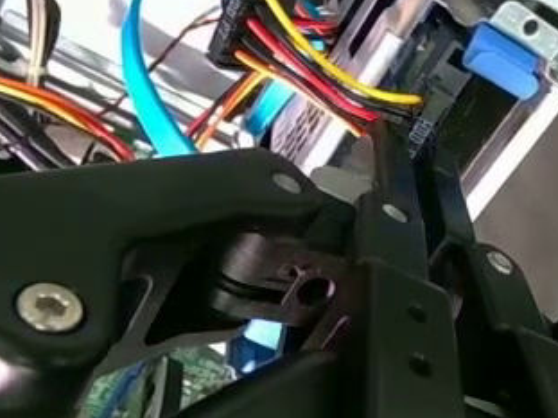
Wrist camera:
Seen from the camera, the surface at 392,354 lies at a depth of 8 cm.
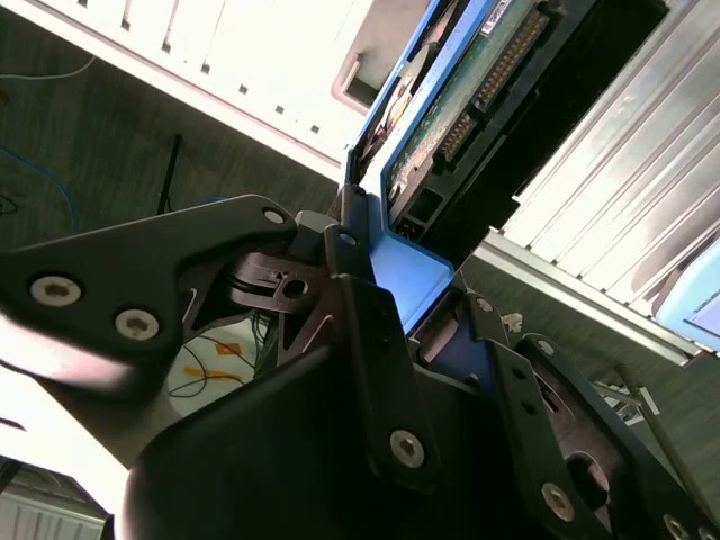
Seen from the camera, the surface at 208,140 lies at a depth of 132 cm.
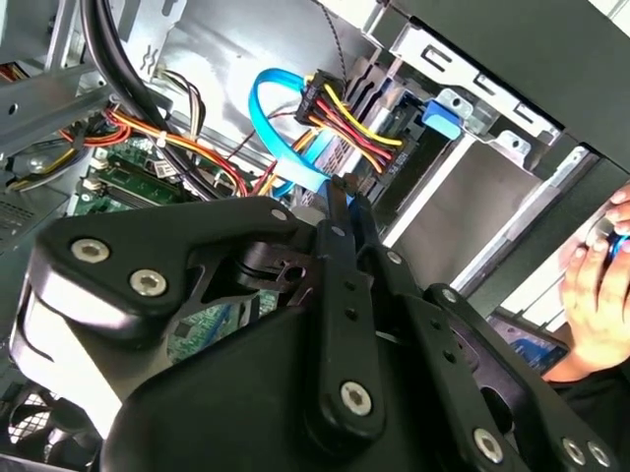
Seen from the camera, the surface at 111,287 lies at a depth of 7 cm.
